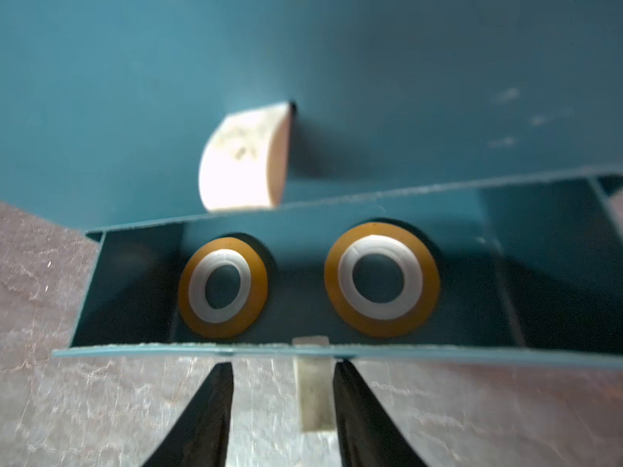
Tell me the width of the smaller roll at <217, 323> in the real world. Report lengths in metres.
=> 0.054 m.
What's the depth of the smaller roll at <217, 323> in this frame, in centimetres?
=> 14.5 cm.
